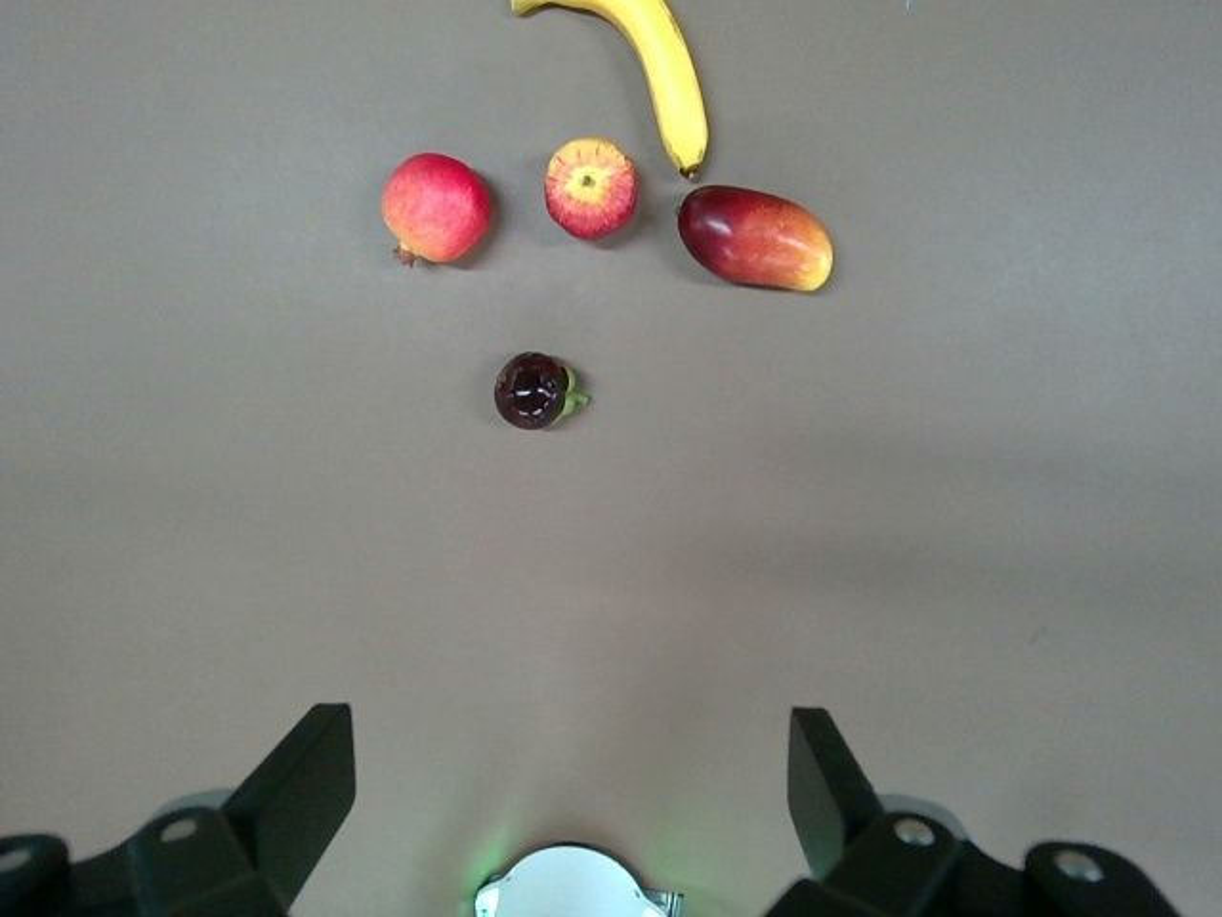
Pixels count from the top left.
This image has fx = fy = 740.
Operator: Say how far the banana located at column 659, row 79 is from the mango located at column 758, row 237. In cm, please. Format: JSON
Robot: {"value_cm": 14.0}
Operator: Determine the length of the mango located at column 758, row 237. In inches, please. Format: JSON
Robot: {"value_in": 4.7}
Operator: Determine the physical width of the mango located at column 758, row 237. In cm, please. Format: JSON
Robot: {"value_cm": 6.6}
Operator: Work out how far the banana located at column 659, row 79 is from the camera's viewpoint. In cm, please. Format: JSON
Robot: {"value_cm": 54.6}
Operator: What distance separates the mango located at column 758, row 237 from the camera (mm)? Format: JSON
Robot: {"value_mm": 543}
